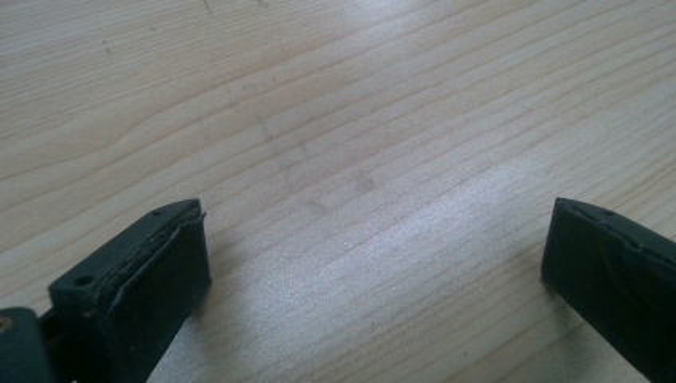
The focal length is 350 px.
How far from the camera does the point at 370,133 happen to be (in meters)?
0.119

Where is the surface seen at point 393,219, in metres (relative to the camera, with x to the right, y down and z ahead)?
(0.017, 0.008, 0.106)

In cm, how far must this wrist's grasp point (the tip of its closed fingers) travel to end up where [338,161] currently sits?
2.0

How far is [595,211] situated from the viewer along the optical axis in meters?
0.077

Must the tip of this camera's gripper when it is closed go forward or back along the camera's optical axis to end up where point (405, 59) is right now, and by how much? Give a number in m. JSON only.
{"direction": "forward", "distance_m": 0.020}

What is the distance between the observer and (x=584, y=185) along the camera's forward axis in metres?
0.111

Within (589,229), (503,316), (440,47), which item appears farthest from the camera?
(440,47)

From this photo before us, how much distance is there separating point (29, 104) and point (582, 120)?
19.9 cm

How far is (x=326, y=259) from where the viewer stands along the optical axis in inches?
3.99

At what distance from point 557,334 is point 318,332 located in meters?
0.065

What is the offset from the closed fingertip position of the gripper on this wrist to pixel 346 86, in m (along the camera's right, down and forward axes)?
(-0.007, -0.046, 0.014)

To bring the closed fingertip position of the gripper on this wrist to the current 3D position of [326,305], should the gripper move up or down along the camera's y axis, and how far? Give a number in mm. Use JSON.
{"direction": "down", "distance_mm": 24}

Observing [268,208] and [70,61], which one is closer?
[268,208]

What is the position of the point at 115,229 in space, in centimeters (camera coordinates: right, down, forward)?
(-6.8, 1.1, 10.6)

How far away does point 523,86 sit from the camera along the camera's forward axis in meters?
0.128

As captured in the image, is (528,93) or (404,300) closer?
(404,300)

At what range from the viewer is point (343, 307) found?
0.096 m

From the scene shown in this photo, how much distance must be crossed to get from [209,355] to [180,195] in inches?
1.92

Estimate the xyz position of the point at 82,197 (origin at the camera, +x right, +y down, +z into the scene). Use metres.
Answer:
(-0.082, 0.002, 0.110)

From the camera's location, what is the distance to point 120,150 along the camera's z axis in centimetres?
11.7

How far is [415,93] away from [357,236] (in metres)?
0.059

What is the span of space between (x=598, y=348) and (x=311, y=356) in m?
0.076

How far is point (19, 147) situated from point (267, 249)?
0.095 metres

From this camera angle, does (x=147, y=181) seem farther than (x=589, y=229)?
Yes

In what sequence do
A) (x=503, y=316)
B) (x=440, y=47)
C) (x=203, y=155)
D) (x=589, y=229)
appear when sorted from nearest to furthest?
(x=589, y=229)
(x=503, y=316)
(x=203, y=155)
(x=440, y=47)

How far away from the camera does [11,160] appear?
11.6 centimetres

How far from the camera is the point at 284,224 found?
10.6 centimetres
